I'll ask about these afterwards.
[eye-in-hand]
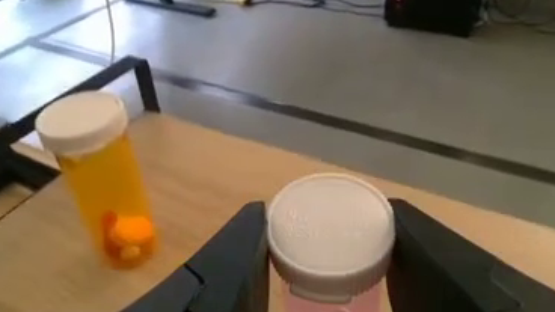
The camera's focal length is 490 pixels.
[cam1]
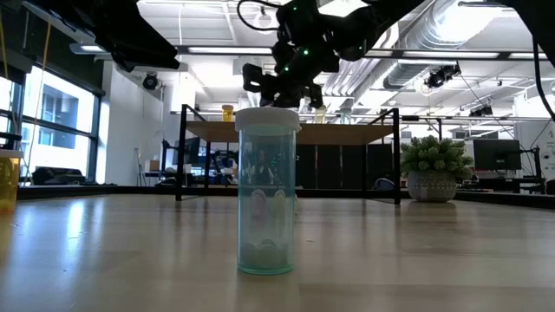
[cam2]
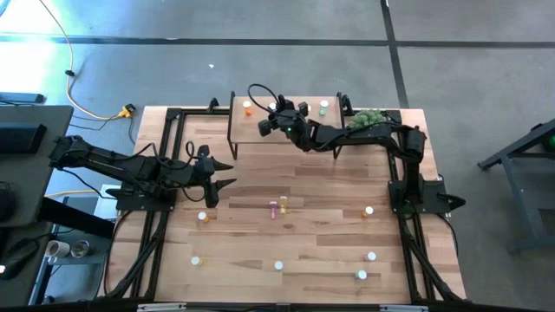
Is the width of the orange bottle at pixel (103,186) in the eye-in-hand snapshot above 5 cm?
Nope.
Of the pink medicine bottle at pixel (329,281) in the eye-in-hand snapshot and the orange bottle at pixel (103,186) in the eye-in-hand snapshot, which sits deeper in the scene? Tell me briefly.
It would be the orange bottle.
